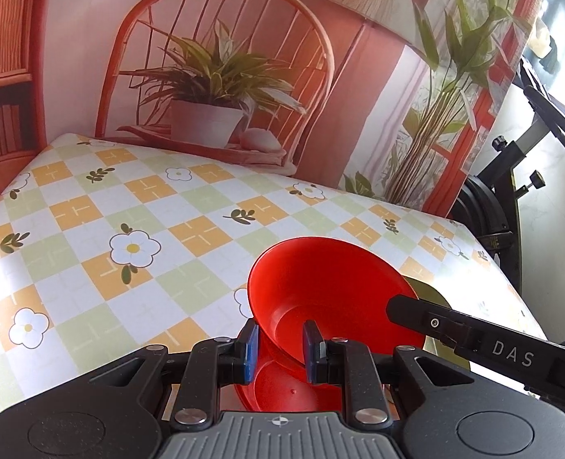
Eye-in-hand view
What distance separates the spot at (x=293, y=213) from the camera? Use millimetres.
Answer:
457 mm
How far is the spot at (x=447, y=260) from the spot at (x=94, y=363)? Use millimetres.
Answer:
560 mm
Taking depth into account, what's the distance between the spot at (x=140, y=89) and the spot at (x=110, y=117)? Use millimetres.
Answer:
80 mm
